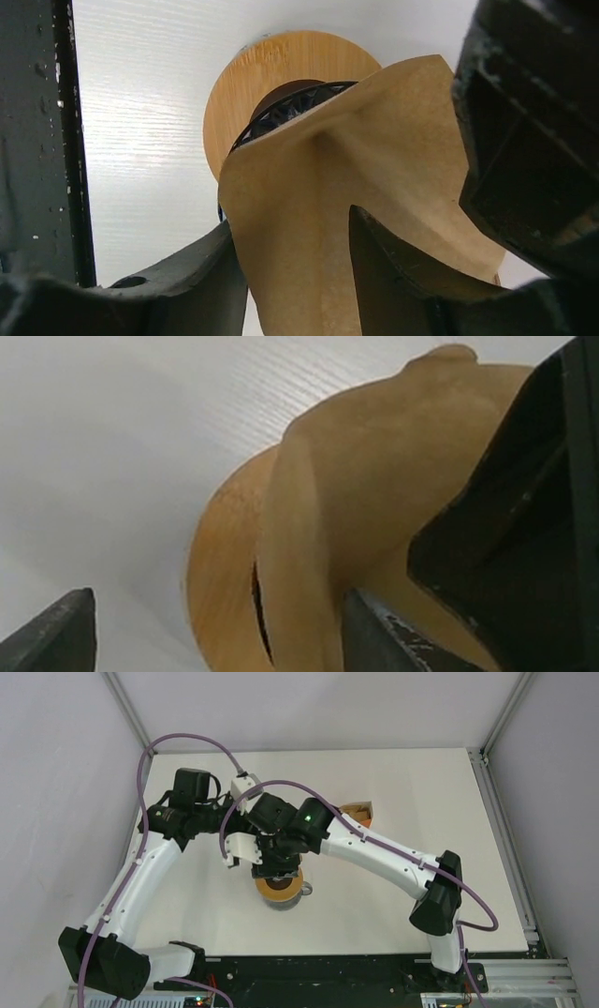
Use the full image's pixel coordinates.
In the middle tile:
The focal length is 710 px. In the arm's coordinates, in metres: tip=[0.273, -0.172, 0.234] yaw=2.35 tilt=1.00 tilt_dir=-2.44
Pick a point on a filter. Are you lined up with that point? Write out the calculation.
Filter: pixel (364, 498)
Where the gripper would land, going straight down: (182, 603)
Error right in the image: about 0.042 m
Error up in the image: about 0.026 m
Image right, in the arm's axes = (cos(yaw), sin(yaw)) = (cos(2.35), sin(2.35)) = (-0.703, 0.711)
Image up, in the arm's axes = (-sin(yaw), cos(yaw)) = (-0.711, -0.703)
Move = error right * image right + error up * image up = 0.042 * (-0.703, 0.711) + 0.026 * (-0.711, -0.703) = (-0.048, 0.012) m
Target = tip + move = (0.273, -0.172) + (-0.048, 0.012) = (0.225, -0.160) m
Distance to move = sqrt((-0.048)^2 + 0.012^2) = 0.049 m
Lined up (within 0.02 m)? 0.049 >= 0.02, so no
